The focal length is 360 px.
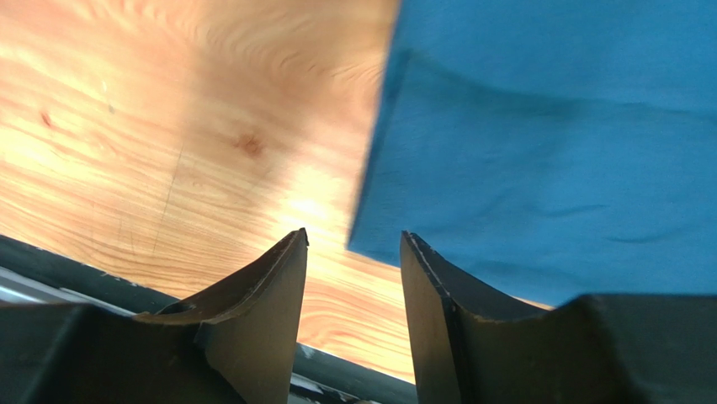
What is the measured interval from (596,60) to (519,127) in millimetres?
49

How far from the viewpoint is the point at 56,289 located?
0.871ft

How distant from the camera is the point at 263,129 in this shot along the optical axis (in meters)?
0.21

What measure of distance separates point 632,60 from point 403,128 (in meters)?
0.12

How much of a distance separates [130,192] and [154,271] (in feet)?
0.18

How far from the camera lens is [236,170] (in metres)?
0.22

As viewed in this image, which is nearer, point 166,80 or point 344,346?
point 166,80

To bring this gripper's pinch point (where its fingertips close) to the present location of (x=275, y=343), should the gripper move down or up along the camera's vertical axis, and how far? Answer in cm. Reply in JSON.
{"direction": "down", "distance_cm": 2.0}

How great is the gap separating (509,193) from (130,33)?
236mm

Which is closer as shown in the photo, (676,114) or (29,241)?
(676,114)

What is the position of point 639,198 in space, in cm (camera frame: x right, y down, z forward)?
(15.4, -0.1, 19.3)

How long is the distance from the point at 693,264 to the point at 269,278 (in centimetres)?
23.0

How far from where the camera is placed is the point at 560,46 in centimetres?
18.7

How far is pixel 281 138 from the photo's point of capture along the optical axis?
21.4 cm

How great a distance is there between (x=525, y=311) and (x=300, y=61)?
17.8 cm

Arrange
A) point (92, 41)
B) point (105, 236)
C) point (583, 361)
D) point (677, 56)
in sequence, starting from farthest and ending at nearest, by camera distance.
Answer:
point (105, 236) > point (92, 41) > point (677, 56) > point (583, 361)

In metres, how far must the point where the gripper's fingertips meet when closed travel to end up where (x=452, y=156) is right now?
0.09

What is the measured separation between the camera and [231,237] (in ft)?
0.75

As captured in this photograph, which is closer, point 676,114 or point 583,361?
point 583,361

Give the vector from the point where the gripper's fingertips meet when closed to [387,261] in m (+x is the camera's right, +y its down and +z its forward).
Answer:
(0.021, 0.020, 0.074)

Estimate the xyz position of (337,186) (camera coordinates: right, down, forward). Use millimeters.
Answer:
(-10, -8, 217)

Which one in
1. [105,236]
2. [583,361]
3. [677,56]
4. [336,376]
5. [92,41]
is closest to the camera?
[583,361]

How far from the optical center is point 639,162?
0.621ft

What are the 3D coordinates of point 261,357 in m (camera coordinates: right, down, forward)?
(-0.021, 0.035, 0.080)

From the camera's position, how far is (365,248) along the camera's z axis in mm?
223

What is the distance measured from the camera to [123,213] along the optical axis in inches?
9.18

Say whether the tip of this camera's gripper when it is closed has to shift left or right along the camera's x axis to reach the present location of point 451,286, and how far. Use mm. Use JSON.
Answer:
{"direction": "right", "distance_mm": 25}
